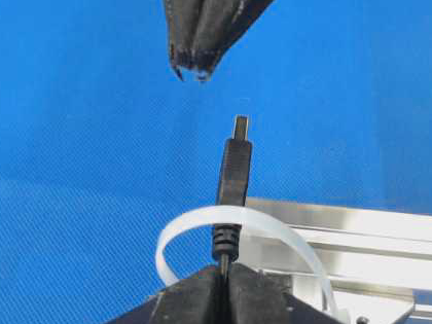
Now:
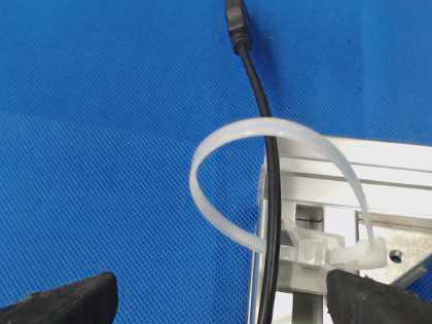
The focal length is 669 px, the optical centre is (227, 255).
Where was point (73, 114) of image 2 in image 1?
[52, 177]
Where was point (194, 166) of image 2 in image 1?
[161, 245]
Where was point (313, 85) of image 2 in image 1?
[287, 146]
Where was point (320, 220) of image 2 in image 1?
[288, 287]
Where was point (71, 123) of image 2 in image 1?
[50, 186]
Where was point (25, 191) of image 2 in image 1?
[3, 255]
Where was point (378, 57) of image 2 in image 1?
[351, 117]
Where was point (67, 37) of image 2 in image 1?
[48, 100]
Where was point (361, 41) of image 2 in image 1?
[335, 102]
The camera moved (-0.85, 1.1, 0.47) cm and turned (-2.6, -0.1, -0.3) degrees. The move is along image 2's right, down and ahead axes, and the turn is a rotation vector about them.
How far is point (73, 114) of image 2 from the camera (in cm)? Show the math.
In image 1: (52, 177)
Lens distortion: small
Corrected for the turn = (52, 177) rotated by (2.6, 0.1, 0.3) degrees = (53, 145)
Shift in y = 145 - 114 = 31 px
Pixels from centre = 145 - 255 = -110 px
Depth = (focal length · move down - pixels from centre · move ahead) / shift = (669 · 1.1 - (-110) · 0.47) / 31 = (735.9 - (-51.7)) / 31 = 787.6 / 31 = 25.4 cm
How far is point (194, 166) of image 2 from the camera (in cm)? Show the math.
In image 1: (161, 245)
Lens distortion: small
Corrected for the turn = (161, 245) rotated by (2.6, 0.1, 0.3) degrees = (162, 214)
Shift in y = 214 - 166 = 48 px
Pixels from centre = 214 - 255 = -41 px
Depth = (focal length · move down - pixels from centre · move ahead) / shift = (669 · 1.1 - (-41) · 0.47) / 48 = (735.9 - (-19.27)) / 48 = 755.17 / 48 = 15.7 cm
